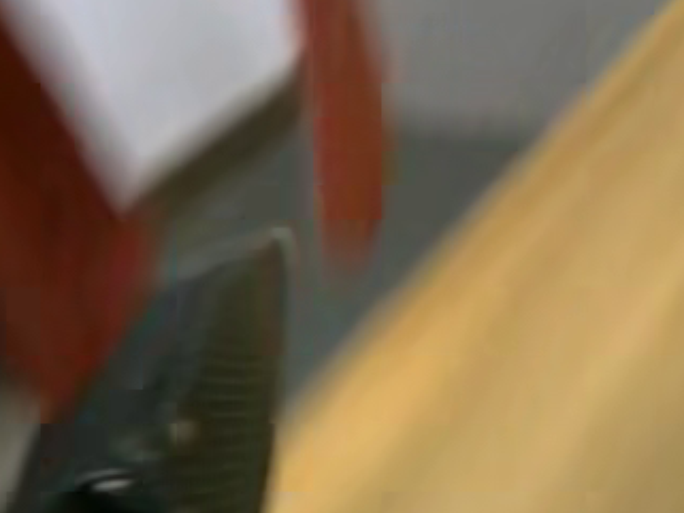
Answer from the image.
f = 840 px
In this image, the depth of the point at [408, 328] is roughly 225mm.
The estimated depth of the point at [672, 492] from the camera is 187mm.
Of the point at [160, 360] and the point at [512, 311], the one nearer the lens is the point at [160, 360].
In camera coordinates, the point at [378, 399] has a depth of 216mm.
Measured from the camera, the point at [437, 282] is 232mm away.
In this image, the depth of the point at [212, 494] is roughly 76mm.
The point at [160, 360] lies at a distance from the point at [672, 492] of about 148mm.
